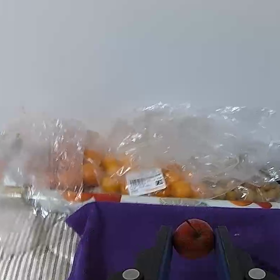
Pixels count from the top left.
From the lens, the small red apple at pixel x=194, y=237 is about 10.3 centimetres away.
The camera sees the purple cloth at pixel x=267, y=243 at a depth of 25.0 centimetres.
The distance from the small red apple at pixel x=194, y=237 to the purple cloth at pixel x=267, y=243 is 23.3 centimetres.
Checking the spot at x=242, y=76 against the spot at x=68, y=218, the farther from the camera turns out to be the spot at x=242, y=76.
